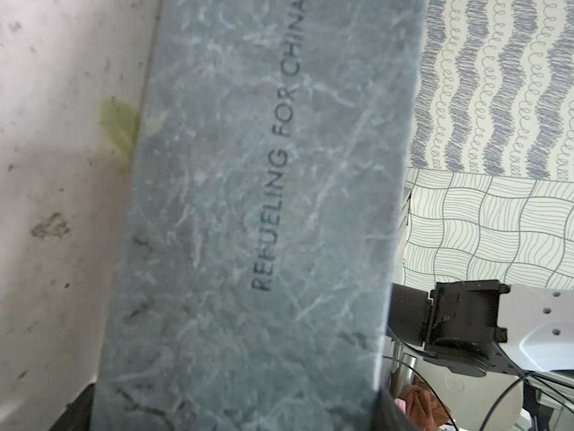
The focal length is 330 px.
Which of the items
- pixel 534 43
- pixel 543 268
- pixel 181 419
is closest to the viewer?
pixel 181 419

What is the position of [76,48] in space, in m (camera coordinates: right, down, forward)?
(-0.053, -0.040, 0.075)

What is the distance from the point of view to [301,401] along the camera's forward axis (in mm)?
80

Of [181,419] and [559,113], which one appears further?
[559,113]

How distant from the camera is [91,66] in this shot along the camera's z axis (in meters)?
0.079

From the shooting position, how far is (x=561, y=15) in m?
0.564

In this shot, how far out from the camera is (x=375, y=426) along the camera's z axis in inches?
3.61

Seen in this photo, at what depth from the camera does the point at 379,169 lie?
8.4cm

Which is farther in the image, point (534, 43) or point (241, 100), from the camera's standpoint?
point (534, 43)

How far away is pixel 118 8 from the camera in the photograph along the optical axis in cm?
8.4

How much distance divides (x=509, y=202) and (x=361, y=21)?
678 mm

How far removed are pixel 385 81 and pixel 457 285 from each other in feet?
1.328

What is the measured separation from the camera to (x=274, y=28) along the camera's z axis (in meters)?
0.079

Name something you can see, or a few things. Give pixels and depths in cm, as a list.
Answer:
- eyeglass case (248, 231): 7.8 cm

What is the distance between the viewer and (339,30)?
8.2cm

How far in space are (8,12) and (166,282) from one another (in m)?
0.065

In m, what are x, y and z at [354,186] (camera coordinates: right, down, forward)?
(0.015, -0.006, 0.082)
